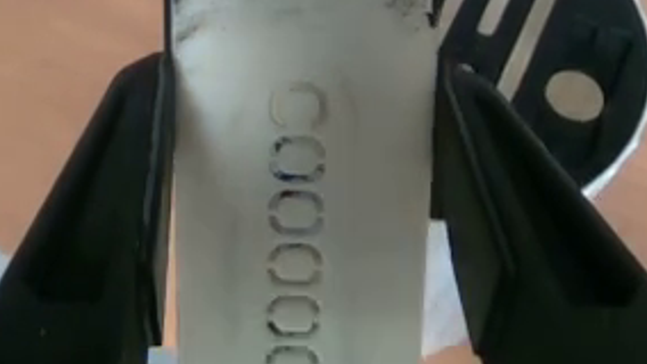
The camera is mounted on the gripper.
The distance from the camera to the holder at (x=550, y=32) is 284 millimetres.
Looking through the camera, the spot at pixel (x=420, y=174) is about 132 millimetres away.
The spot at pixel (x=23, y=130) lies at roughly 477 millimetres from the camera.
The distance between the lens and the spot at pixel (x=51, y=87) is 492 millimetres.
